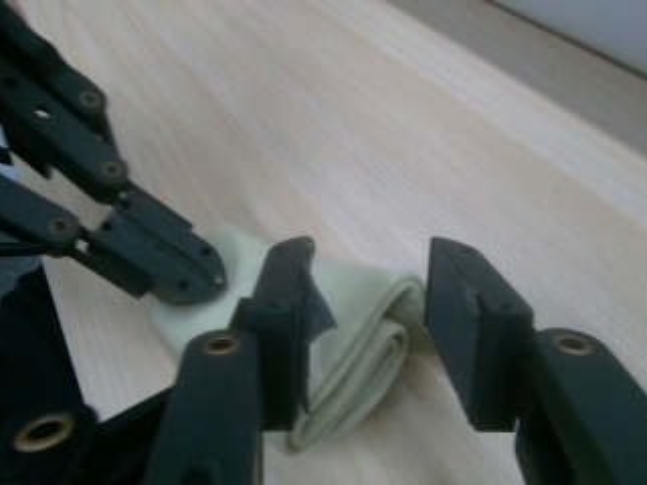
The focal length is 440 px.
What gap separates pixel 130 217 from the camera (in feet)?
0.43

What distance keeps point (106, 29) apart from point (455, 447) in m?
0.32

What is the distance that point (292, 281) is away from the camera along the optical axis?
8.0 cm

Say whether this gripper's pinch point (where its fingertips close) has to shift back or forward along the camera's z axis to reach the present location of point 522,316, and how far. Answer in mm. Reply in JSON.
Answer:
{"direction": "back", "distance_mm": 45}

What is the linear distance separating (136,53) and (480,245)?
0.774 ft

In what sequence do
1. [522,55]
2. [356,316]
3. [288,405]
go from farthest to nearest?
1. [522,55]
2. [356,316]
3. [288,405]

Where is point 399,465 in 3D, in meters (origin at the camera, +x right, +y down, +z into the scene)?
(0.022, 0.065, 0.127)

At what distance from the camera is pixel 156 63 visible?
259 millimetres

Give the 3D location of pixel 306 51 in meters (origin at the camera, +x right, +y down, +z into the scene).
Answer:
(-0.009, -0.102, 0.234)

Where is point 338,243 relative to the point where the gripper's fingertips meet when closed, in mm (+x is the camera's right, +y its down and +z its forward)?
(-4, -6, 57)

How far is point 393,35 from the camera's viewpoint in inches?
8.86

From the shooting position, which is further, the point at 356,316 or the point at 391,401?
the point at 391,401

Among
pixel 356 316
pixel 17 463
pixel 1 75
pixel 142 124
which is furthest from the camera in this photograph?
pixel 142 124

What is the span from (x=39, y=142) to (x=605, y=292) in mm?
179

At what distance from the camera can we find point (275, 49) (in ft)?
0.79

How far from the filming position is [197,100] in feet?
0.77

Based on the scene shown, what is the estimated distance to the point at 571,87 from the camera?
183 millimetres

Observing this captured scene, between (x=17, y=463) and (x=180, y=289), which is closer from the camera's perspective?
(x=17, y=463)

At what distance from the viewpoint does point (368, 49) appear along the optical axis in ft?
0.73

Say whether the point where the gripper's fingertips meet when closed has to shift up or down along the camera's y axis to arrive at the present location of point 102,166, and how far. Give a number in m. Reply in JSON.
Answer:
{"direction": "up", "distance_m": 0.029}

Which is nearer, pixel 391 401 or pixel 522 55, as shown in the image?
pixel 391 401

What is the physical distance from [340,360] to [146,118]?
0.20 meters

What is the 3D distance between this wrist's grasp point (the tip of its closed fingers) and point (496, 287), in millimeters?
42

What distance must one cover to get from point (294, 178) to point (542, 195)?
9.9cm

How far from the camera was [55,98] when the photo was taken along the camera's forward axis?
13.0 cm

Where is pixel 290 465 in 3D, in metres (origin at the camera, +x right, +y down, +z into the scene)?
(-0.010, 0.068, 0.133)
